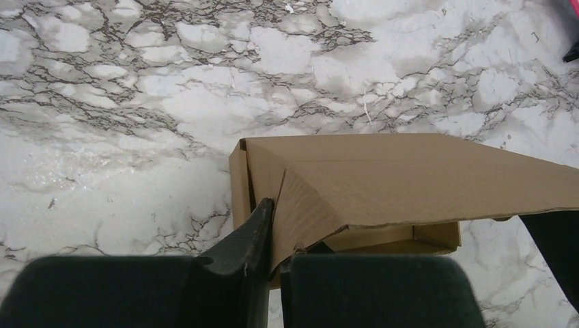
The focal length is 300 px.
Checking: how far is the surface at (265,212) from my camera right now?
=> 122 millimeters
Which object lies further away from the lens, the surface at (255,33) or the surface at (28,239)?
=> the surface at (255,33)
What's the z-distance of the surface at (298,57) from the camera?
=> 265 millimeters
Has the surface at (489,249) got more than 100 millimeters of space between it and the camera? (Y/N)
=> Y
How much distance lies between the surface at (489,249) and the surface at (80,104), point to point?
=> 418 millimeters
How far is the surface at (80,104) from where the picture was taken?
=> 207 millimeters
